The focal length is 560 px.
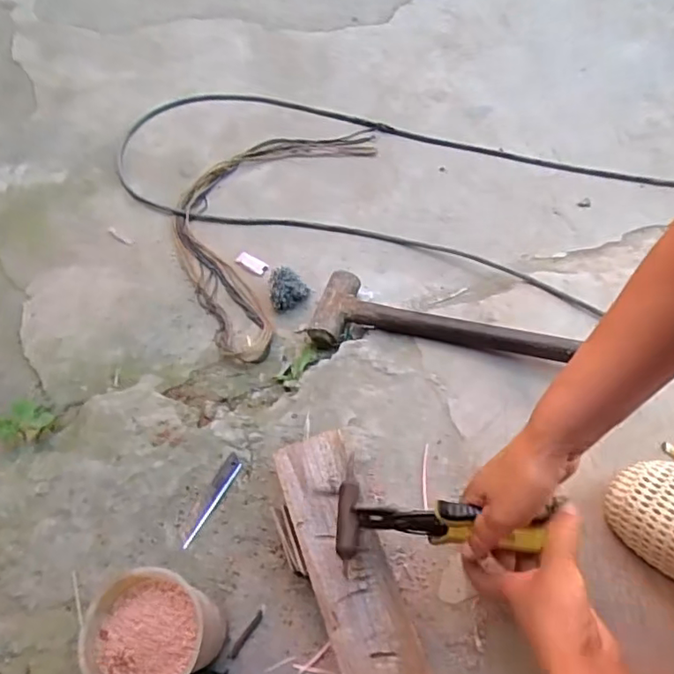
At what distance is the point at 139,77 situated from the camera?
3.124ft

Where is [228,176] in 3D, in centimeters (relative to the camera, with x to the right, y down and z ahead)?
(-16.2, -23.8, 83.5)

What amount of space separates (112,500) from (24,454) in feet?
0.394

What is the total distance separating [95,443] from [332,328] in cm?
29.2

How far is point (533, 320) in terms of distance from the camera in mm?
668

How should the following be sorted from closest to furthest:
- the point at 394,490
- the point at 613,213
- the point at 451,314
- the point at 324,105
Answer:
the point at 394,490 → the point at 451,314 → the point at 613,213 → the point at 324,105

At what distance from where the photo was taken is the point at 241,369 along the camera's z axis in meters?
0.685

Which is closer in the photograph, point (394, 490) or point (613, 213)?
point (394, 490)

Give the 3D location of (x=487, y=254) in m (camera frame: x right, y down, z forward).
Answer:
(0.201, -0.110, 0.752)

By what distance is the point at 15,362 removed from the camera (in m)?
0.710

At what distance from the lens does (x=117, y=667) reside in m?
0.404

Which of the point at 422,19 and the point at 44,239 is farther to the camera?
the point at 422,19

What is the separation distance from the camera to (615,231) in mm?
772

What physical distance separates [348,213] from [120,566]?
20.83 inches

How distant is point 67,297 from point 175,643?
49.8cm

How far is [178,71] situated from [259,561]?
0.812 m

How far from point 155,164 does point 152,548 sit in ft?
1.856

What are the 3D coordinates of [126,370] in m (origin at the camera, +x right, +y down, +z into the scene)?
(-0.260, 0.041, 0.694)

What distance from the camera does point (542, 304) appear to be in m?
0.677

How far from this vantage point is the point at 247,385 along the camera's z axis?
26.54 inches

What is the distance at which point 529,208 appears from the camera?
31.32 inches

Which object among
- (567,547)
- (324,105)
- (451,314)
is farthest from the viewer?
(324,105)

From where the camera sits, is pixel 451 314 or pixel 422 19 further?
pixel 422 19
